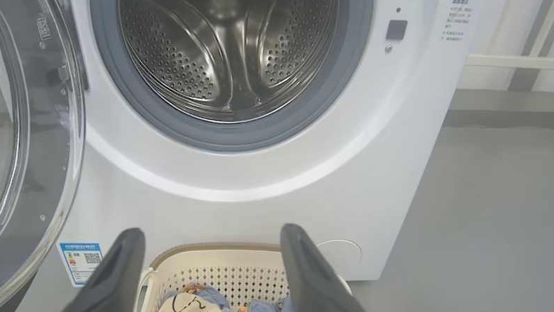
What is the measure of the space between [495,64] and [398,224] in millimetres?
1130

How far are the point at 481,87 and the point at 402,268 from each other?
1172 millimetres

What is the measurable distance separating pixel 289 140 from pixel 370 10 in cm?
18.9

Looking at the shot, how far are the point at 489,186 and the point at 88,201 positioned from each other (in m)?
1.026

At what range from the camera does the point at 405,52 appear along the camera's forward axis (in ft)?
1.524

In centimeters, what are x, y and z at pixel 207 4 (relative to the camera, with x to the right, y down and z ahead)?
(-13.1, -28.7, 66.0)

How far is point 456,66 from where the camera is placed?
0.472m

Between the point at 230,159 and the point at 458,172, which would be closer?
the point at 230,159

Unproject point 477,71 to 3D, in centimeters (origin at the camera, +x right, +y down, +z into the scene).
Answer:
(80.2, -33.9, 155.1)

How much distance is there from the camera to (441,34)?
0.449m

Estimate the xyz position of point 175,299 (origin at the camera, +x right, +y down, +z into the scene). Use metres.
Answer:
(-0.153, 0.219, 0.508)

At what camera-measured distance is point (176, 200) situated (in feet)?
1.653

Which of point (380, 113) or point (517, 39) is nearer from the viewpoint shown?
point (380, 113)

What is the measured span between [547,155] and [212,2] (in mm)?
1180

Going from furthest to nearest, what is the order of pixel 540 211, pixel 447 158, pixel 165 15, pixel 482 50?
1. pixel 482 50
2. pixel 447 158
3. pixel 540 211
4. pixel 165 15

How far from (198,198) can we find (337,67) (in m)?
0.263

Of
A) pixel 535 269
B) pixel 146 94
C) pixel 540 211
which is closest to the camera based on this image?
pixel 146 94

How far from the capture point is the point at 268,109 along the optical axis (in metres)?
0.506

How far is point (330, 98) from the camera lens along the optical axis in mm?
486

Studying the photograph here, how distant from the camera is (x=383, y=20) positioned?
442 mm

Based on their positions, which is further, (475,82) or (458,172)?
(475,82)

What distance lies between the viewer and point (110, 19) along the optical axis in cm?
37.4

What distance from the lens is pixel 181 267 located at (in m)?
0.544
